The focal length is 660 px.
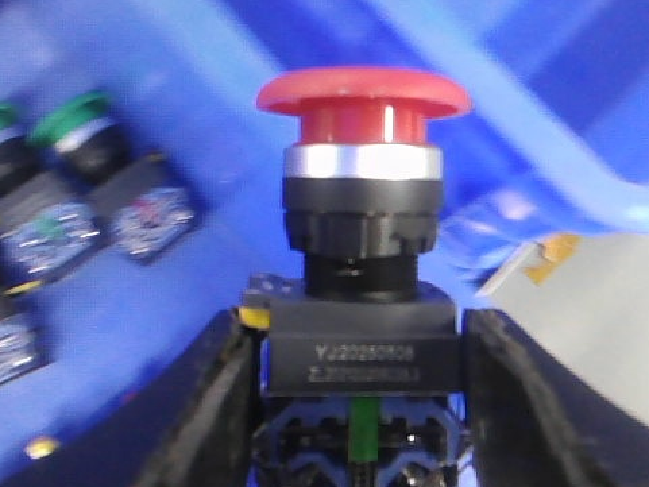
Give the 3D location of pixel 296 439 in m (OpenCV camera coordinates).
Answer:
(-0.004, 0.031, 0.108)

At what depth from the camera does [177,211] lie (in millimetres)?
299

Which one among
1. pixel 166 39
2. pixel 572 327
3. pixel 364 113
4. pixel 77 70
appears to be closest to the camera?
pixel 364 113

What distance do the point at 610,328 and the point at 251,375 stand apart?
1163 mm

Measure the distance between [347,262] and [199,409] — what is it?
34 millimetres

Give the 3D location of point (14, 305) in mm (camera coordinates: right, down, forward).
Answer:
(-130, 26, 290)

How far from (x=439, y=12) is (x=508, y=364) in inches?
5.27

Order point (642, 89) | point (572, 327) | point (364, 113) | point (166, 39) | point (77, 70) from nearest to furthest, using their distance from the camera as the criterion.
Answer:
point (364, 113), point (166, 39), point (77, 70), point (642, 89), point (572, 327)

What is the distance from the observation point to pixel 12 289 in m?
0.296

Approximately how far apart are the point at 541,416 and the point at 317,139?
0.052 metres

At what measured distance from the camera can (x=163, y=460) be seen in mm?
71

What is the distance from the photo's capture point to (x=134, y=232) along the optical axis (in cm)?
29.5

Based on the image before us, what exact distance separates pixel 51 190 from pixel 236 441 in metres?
0.226

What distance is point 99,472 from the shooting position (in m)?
0.068

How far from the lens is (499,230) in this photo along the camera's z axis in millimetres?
259

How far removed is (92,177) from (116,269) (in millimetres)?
46

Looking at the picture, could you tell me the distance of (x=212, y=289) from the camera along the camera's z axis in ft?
1.064

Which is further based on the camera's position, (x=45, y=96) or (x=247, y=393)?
(x=45, y=96)

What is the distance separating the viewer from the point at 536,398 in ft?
0.268

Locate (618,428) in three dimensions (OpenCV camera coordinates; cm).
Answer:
(3.3, 2.1, 7.4)

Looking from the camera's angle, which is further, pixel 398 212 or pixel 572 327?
pixel 572 327

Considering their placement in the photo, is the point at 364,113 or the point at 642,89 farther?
the point at 642,89

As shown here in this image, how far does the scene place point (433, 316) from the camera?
0.104m
